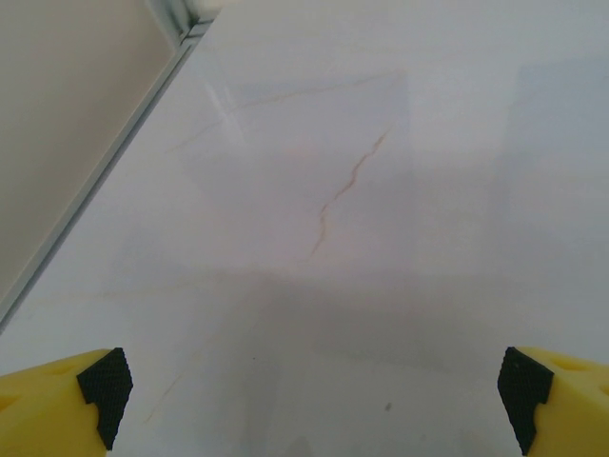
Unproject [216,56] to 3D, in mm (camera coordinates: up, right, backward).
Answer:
(165, -86, -359)

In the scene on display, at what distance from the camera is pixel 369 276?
0.603 feet

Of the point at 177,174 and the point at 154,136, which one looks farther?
the point at 154,136

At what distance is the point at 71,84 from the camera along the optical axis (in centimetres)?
34.2

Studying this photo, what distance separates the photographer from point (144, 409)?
0.174 m

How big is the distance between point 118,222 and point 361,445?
20.7 cm

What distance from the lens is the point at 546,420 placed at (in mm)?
76

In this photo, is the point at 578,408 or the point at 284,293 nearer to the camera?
the point at 578,408

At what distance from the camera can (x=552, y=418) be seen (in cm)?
7.4

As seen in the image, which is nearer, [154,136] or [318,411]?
[318,411]

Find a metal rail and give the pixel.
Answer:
(115, 162)

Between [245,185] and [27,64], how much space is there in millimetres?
227

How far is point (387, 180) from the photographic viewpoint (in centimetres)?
21.6

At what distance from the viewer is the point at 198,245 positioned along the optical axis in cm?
22.5

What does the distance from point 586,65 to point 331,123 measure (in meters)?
0.160

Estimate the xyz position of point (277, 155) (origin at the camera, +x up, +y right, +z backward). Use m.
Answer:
(0.049, -0.019, -0.253)

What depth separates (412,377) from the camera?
0.501ft

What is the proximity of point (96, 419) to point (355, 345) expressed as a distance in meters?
0.109
